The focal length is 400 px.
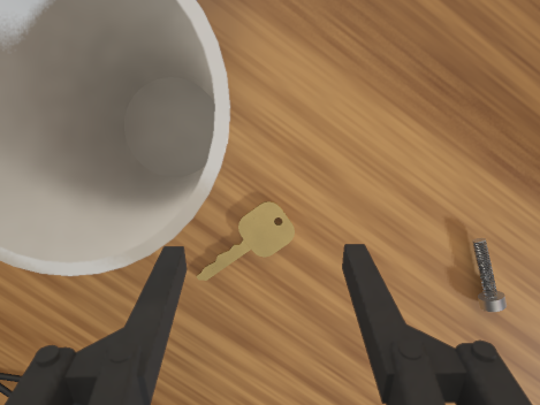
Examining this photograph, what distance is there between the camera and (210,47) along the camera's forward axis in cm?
8.1

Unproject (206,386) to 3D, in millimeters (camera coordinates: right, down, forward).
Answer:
(-33, 96, 205)

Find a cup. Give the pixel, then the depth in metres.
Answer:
[58, 100], 0.134 metres

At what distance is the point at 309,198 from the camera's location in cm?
19.2

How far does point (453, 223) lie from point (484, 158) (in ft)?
0.11

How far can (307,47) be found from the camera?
18.2 centimetres

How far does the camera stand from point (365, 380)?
205 millimetres

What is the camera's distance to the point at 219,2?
180 mm

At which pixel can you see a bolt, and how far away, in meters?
(486, 274), 0.189 meters

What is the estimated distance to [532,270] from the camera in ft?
0.65

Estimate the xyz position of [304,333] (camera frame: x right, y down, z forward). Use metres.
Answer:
(0.017, 0.066, 0.201)

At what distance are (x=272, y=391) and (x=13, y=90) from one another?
0.576 feet

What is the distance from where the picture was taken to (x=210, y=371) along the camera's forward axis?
204mm

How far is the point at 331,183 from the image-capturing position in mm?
191

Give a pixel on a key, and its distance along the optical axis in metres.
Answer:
(255,237), 0.191 metres
